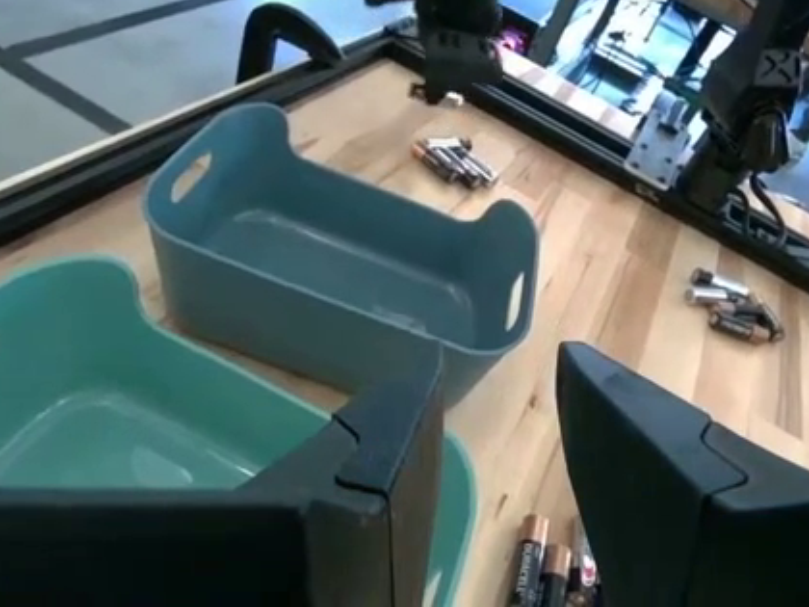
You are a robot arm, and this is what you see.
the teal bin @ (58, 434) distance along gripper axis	14.1 cm
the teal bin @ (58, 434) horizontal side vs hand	left
